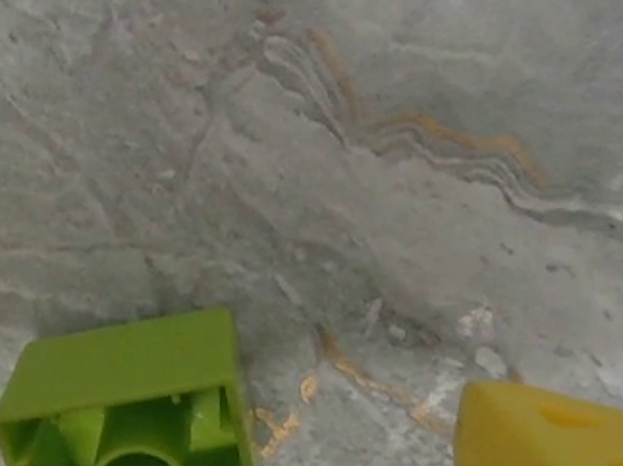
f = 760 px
The end-effector-frame vertical offset from the gripper line to the lime green lego at (124, 436) comes out to 7 mm down.
The lateral correction needed for the lime green lego at (124, 436) is to the left.
The scene depth at the lime green lego at (124, 436) is 100 mm.
